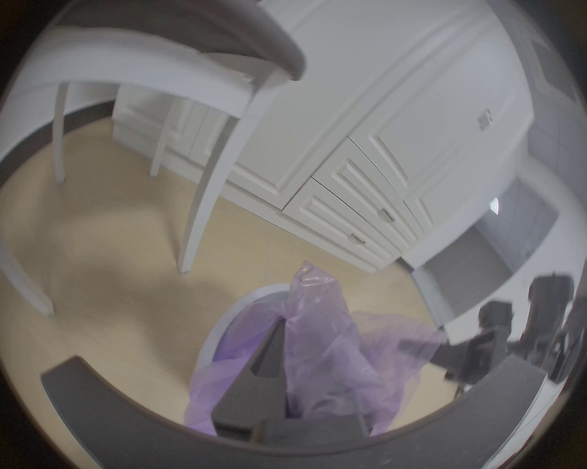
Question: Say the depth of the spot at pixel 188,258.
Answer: approx. 291 millimeters

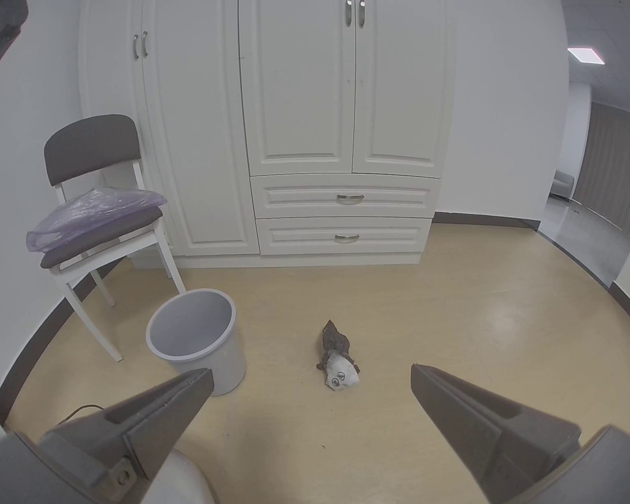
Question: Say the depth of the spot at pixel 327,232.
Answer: approx. 946 millimeters

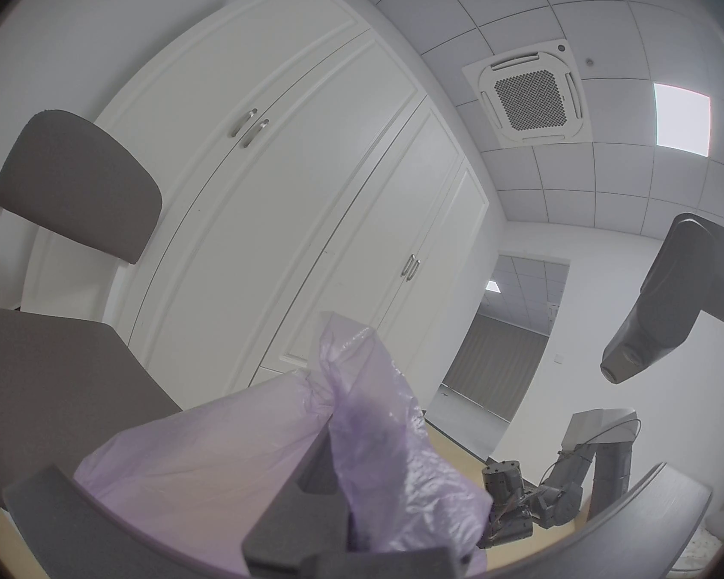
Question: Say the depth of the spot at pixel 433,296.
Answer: approx. 1123 millimeters

